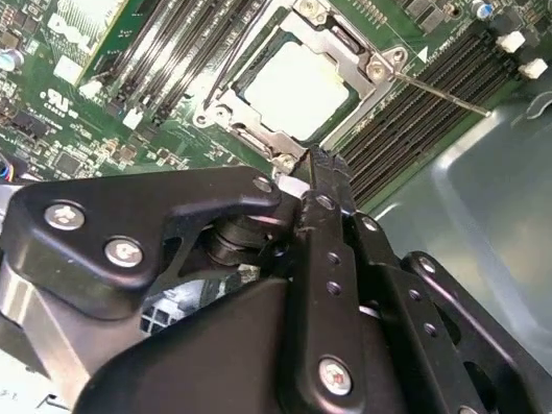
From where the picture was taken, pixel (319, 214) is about 11.5 centimeters away.
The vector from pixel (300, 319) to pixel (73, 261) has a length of 3.7 centimeters.
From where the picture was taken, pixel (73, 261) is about 6.4 centimeters away.
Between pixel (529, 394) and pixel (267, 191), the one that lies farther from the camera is pixel (267, 191).
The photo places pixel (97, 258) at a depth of 6.6 centimeters.
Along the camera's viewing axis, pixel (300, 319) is 7.1 centimeters out.
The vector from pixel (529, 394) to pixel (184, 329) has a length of 7.2 centimeters.
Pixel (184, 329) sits 6.7 centimeters from the camera.
